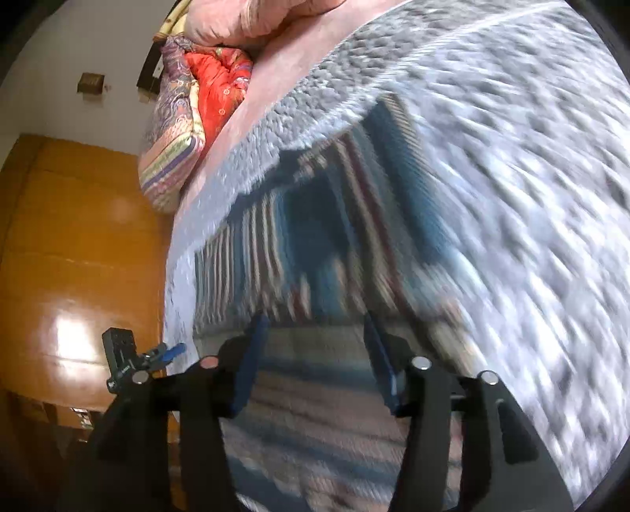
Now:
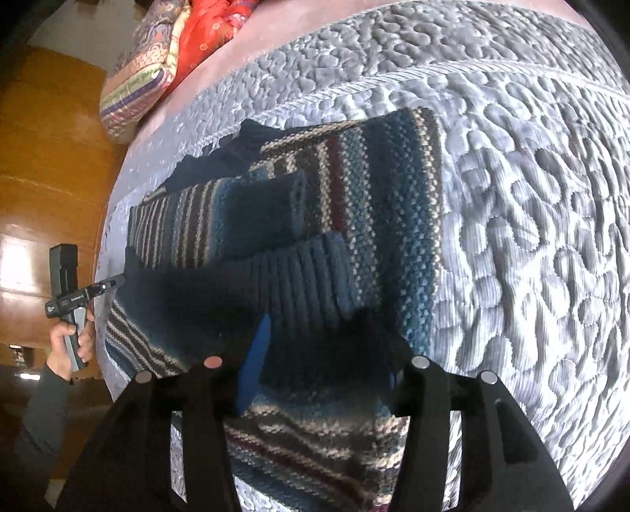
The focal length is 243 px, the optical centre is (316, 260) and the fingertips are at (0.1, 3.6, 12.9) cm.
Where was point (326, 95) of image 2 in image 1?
[333, 115]
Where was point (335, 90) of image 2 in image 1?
[338, 110]
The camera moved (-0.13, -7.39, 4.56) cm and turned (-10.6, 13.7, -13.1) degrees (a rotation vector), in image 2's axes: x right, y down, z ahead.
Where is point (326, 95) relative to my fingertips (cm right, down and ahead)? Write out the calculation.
Same point in image 1: (333, 115)
Lens distortion: large, but it has little effect on this depth
Without the rotation = (333, 115) rotated by (10.6, -13.7, 13.1) degrees = (316, 49)
Disparity in y = 49 - 95 = -46 px
Pixels from centre = 49 - 260 = -211 px
Depth = (focal length × move down - pixels from centre × move ahead) / disparity = (243 × (-7.39) - (-211) × 4.56) / (-46) = (-1795.77 - (-962.16)) / (-46) = -833.61 / (-46) = 18.1 cm
Right of the camera ≈ 0.9 cm
Down from the camera ≈ -14.7 cm
Offset = (right, down, depth) - fingertips = (0.9, -14.7, 18.1) - (0.1, 3.6, 12.9) = (0.8, -18.3, 5.2) cm
Would the fingertips close on that exact spot? no
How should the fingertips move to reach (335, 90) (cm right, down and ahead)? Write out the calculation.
Same point in image 1: (338, 110)
Lens distortion: large, but it has little effect on this depth
Without the rotation = (338, 110) rotated by (10.6, -13.7, 13.1) degrees = (323, 45)
Disparity in y = 45 - 90 = -45 px
Pixels from centre = 45 - 260 = -215 px
Depth = (focal length × move down - pixels from centre × move ahead) / disparity = (243 × (-7.39) - (-215) × 4.56) / (-45) = (-1795.77 - (-980.4)) / (-45) = -815.37 / (-45) = 18.1 cm
Right of the camera ≈ 1.7 cm
Down from the camera ≈ -15.4 cm
Offset = (right, down, depth) - fingertips = (1.7, -15.4, 18.1) - (0.1, 3.6, 12.9) = (1.6, -19.0, 5.2) cm
Would the fingertips close on that exact spot? no
